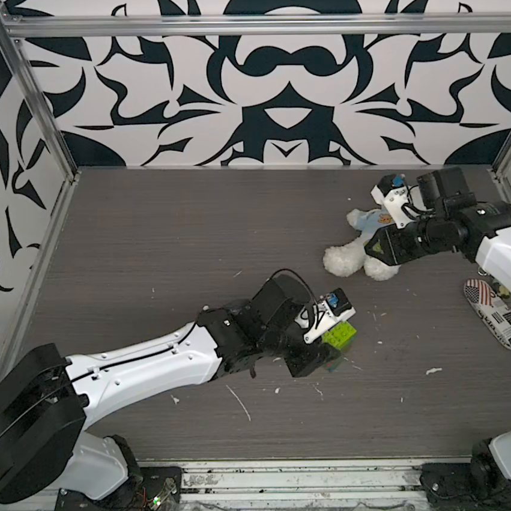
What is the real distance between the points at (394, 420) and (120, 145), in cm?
92.0
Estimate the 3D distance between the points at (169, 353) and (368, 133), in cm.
85.6
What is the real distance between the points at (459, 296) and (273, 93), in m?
0.63
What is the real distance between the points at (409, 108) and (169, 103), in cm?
59.7
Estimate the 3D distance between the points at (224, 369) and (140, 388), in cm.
13.1
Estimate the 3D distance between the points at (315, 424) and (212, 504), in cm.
21.7
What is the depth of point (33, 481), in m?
0.43
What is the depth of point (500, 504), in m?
0.71
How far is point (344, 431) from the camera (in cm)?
82.0
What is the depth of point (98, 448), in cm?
57.7
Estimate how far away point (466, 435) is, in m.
0.82
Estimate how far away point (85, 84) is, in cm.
106.9
